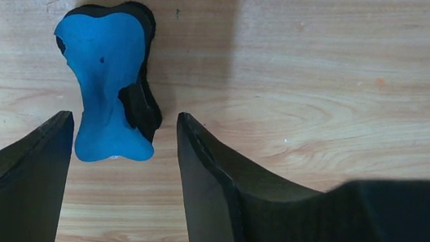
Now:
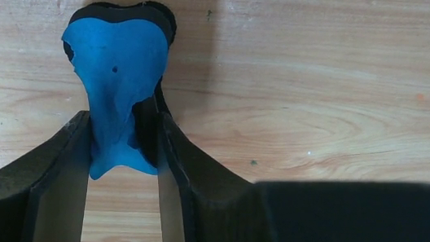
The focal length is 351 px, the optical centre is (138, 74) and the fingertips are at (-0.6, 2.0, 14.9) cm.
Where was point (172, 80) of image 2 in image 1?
[154, 74]
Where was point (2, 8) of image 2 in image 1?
[0, 16]
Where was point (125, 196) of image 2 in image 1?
[120, 189]
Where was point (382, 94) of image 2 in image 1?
[345, 81]
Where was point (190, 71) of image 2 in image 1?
[167, 65]
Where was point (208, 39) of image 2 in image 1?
[180, 35]
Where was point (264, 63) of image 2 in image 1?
[231, 55]
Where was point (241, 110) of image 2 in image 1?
[217, 100]
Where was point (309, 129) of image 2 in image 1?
[282, 117]
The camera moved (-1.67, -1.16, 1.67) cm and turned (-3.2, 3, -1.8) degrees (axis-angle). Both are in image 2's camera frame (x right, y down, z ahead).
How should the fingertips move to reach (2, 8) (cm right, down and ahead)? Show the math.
Match in image 1: (0, 16)
Lens distortion: small
With the camera's turn undone = (0, 16) rotated by (3.2, -3, 1.8) degrees = (-21, -11)
Parallax in x = -21 - 2 = -23 px
Pixels from centre = -21 - 138 = -159 px
Depth = (focal length * move right - pixels from centre * move ahead) / parallax = (351 * (-1.67) - (-159) * 1.67) / (-23) = (-586.17 - (-265.53)) / (-23) = -320.64 / (-23) = 13.9 cm
Right of the camera = (x - centre x) * depth / focal length = (2 - 138) * 13.9 / 351 = -5.4 cm
Down from the camera = (y - centre y) * depth / focal length = (8 - 74) * 13.9 / 351 = -2.6 cm
From the fingertips = (right, down, depth) - fingertips = (-5.4, -2.6, 13.9) - (-0.6, 2.0, 14.9) = (-4.8, -4.6, -1.0) cm
If I closed now, would that point be between the fingertips? no
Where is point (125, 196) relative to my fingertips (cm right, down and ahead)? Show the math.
Match in image 1: (120, 189)
Lens distortion: small
With the camera's turn undone = (120, 189) rotated by (3.2, -3, 1.8) degrees = (99, 167)
Parallax in y = 167 - 196 = -29 px
Pixels from centre = 167 - 74 = 93 px
Depth = (focal length * move down - pixels from centre * move ahead) / parallax = (351 * (-1.16) - 93 * 1.67) / (-29) = (-407.16 - 155.31) / (-29) = -562.47 / (-29) = 19.4 cm
Right of the camera = (x - centre x) * depth / focal length = (125 - 138) * 19.4 / 351 = -0.7 cm
Down from the camera = (y - centre y) * depth / focal length = (196 - 74) * 19.4 / 351 = 6.7 cm
From the fingertips = (right, down, depth) - fingertips = (-0.7, 6.7, 19.4) - (-0.6, 2.0, 14.9) = (-0.1, 4.7, 4.5) cm
If I closed now, would that point be between the fingertips? no
